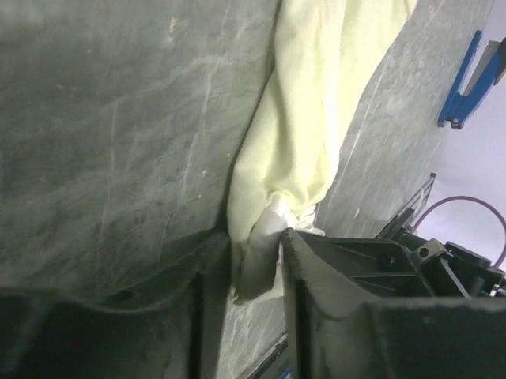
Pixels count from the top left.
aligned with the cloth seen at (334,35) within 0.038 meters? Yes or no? No.
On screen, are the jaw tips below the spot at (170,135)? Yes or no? Yes.
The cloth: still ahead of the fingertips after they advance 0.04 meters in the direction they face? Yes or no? Yes.
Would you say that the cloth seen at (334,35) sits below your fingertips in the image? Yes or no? No.
